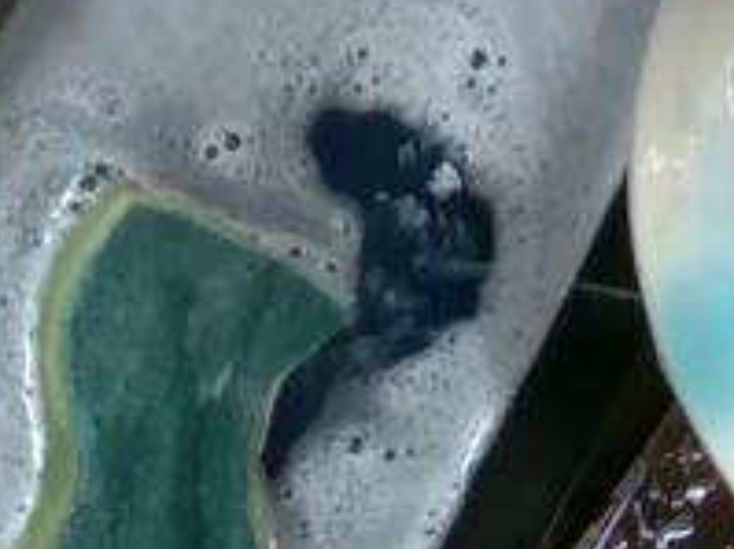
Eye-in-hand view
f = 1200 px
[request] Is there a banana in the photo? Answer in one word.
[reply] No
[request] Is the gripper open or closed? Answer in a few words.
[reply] Can't tell, no gripper is visible
[request] Depth estimate for the green sponge located at [156, 458], please. (Unit: inches) No need to be exact. Spell it out.
[reply] Eleven inches.
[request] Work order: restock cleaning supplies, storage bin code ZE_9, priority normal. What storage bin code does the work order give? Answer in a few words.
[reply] ZE_9
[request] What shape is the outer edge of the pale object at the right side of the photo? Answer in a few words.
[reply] Curved, like a rounded rim
